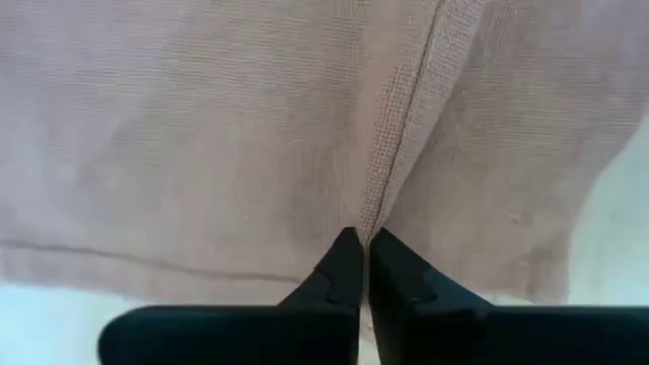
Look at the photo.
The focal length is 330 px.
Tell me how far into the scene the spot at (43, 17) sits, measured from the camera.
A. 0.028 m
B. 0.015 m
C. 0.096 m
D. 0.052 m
C.

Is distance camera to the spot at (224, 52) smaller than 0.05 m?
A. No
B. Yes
A.

